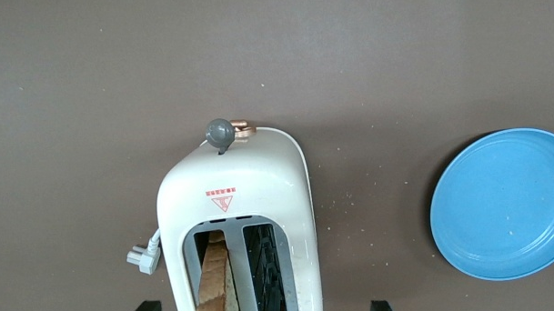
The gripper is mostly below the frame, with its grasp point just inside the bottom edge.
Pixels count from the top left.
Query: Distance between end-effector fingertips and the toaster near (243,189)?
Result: 12.8 centimeters
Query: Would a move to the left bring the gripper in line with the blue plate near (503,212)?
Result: No
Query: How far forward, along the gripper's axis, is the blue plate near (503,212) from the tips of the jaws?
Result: 29.0 centimeters
